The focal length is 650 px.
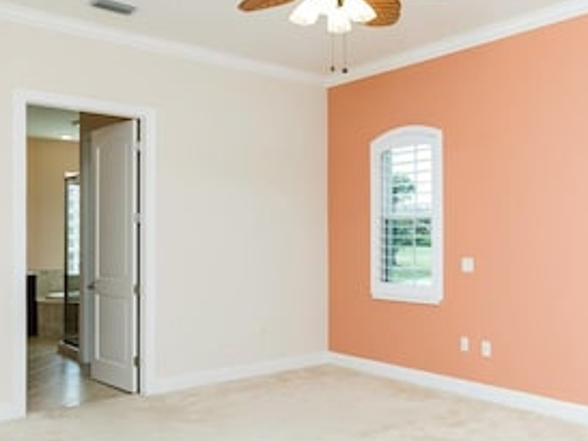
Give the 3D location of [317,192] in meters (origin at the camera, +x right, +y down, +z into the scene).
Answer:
(0.28, -0.28, 6.74)

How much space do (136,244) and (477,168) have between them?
115 inches

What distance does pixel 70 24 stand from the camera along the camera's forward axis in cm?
531

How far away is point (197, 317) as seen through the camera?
594cm

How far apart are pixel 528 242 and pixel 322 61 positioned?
2.64 meters

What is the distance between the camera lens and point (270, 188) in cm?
642

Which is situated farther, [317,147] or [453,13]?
[317,147]

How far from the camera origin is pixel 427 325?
5584mm

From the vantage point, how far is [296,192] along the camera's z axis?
659cm

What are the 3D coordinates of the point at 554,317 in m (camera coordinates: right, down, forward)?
(1.92, 0.71, 4.53)

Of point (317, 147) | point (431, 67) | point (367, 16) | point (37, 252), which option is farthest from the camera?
point (37, 252)

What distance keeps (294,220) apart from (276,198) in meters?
0.29

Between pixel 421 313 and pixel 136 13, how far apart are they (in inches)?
130

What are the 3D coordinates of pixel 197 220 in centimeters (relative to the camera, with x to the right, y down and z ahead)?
(-82, 1, 597)

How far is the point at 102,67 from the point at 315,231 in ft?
8.16

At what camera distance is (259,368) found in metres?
6.24

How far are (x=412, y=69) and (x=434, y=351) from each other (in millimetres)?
2512

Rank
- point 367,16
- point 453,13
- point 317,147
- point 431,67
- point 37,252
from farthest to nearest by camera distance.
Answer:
point 37,252
point 317,147
point 431,67
point 453,13
point 367,16

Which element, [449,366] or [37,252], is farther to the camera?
[37,252]

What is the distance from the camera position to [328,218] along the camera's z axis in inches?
267

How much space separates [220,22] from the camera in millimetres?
5166

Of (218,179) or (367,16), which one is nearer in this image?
(367,16)

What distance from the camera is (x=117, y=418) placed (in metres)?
4.96
